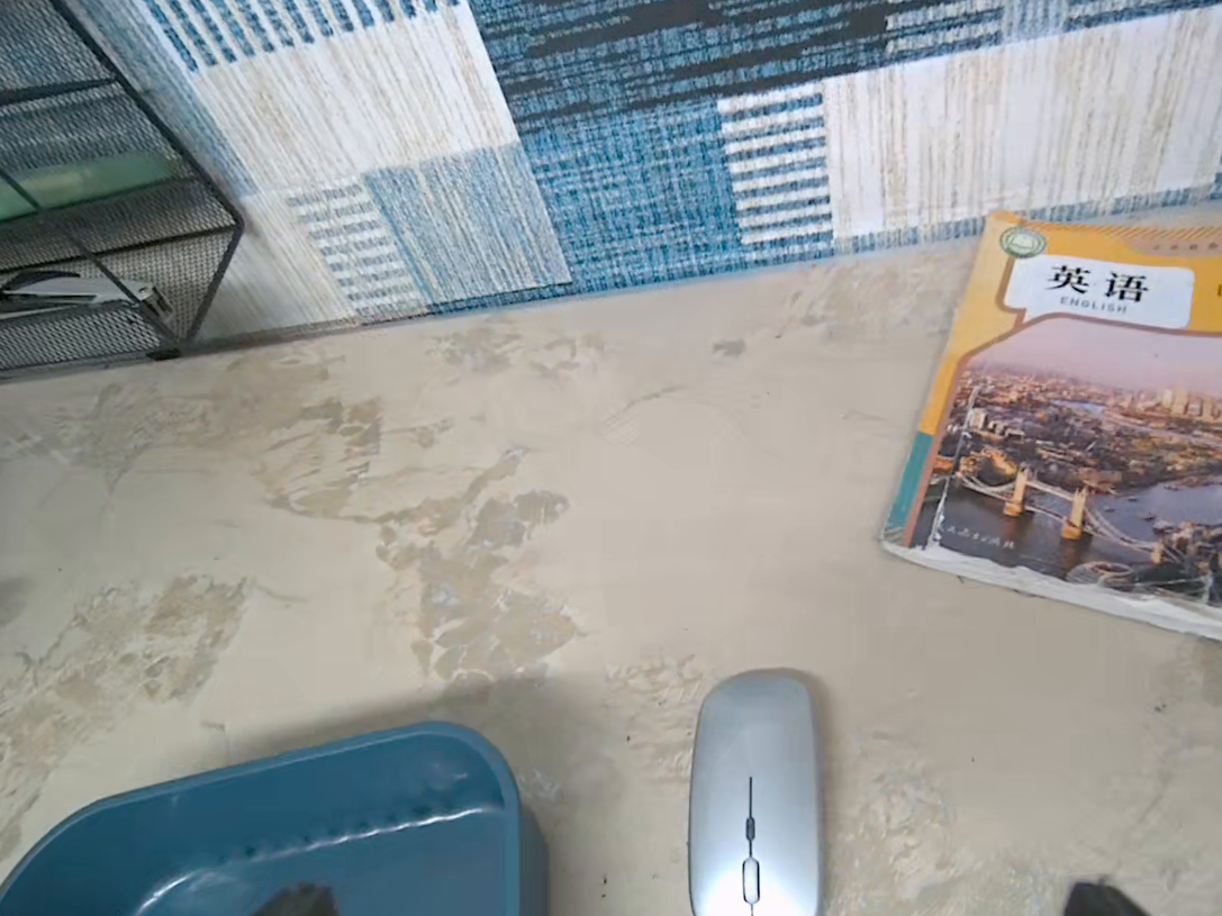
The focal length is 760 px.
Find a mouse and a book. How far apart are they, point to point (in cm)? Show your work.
Mouse: pixel (751, 778), depth ≈ 33.9 cm
Book: pixel (1104, 478), depth ≈ 38.8 cm
Gap across the image ≈ 22.4 cm
Depth gap = 38.8 − 33.9 = 4.9 cm
Distance = √(gap across the image² + depth gap²) = √(22.4² + 4.9²) = 22.9 cm
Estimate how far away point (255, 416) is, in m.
0.61
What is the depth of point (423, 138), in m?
0.54
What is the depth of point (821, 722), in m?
0.36
